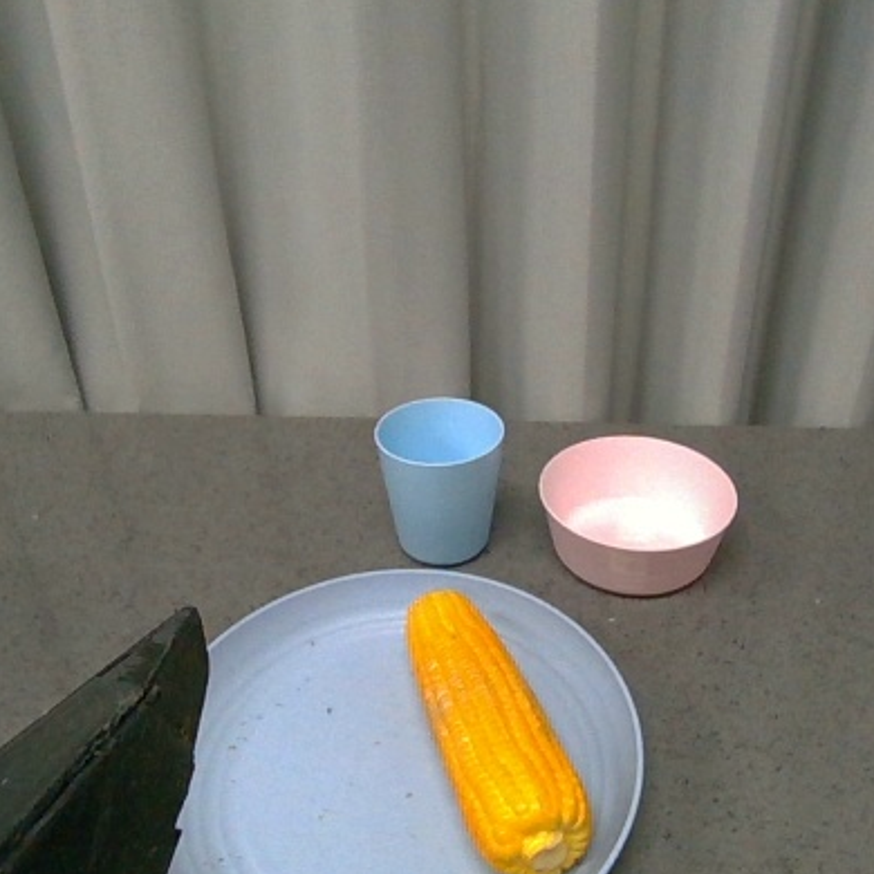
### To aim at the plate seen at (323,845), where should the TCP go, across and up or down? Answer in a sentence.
Lining the jaws up with the plate requires a translation of 76 mm left and 278 mm down.

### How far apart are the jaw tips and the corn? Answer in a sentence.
The separation between the fingertips and the corn measures 285 mm.

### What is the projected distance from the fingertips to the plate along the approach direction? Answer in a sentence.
The forward distance from the fingertips along the gripper's axis to the plate is 166 mm.

